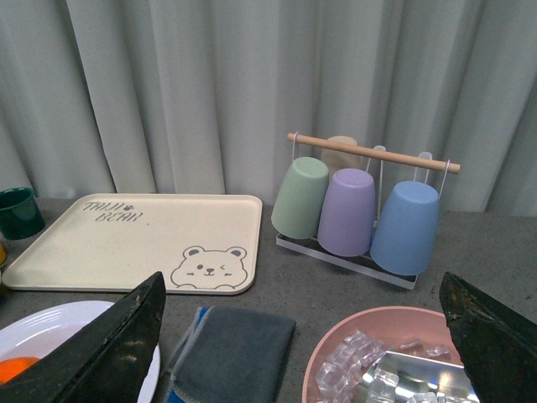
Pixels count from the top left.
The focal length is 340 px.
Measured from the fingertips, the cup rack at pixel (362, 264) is 0.433 metres away.
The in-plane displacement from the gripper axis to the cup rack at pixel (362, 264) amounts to 0.133 metres to the right and 0.261 metres down.
